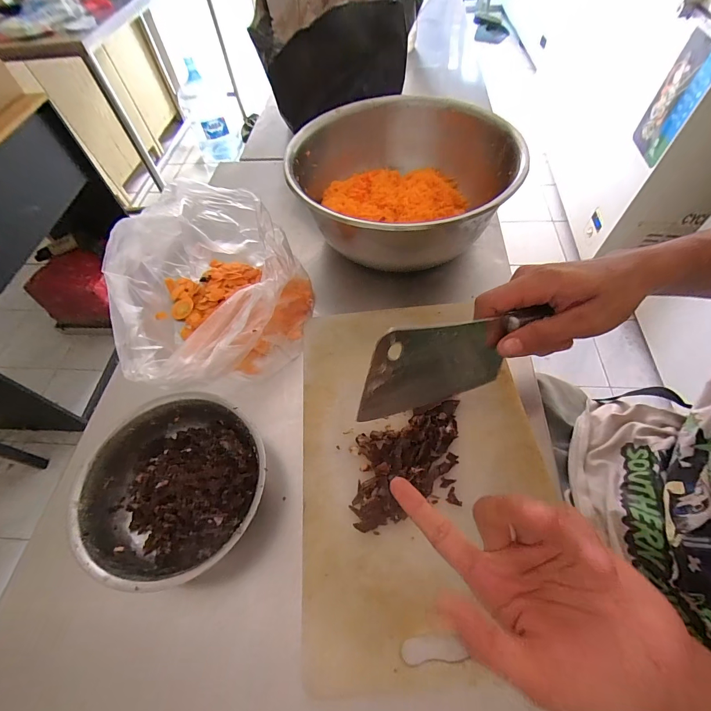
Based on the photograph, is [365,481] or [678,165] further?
[678,165]

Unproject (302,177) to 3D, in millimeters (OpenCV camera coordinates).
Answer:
(-72, -244, 486)

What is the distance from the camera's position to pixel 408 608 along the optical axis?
0.280 metres

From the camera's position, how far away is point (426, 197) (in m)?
0.508

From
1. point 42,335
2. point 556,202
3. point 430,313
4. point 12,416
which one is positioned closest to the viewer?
point 430,313

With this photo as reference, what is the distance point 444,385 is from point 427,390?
0.054 ft

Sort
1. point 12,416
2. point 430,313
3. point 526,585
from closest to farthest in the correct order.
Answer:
point 526,585 < point 430,313 < point 12,416

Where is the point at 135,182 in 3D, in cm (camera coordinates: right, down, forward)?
(-112.5, -88.5, 181.3)

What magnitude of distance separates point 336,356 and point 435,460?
0.521 feet

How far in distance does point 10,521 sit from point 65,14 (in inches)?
61.28

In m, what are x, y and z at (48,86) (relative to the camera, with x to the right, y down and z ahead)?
(-1.225, -1.075, 1.413)

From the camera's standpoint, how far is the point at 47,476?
46.11 inches

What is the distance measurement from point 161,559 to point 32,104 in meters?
1.306

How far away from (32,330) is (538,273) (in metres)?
1.723

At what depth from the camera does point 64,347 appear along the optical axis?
53.78 inches

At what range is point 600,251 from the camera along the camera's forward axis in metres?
1.326

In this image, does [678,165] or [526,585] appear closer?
[526,585]

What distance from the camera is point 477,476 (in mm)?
333

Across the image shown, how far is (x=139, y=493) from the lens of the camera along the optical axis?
32.6 centimetres

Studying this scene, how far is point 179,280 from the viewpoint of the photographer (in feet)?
1.614

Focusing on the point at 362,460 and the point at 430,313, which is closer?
the point at 362,460

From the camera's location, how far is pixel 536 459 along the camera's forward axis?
0.339 metres

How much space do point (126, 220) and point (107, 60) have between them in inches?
75.66
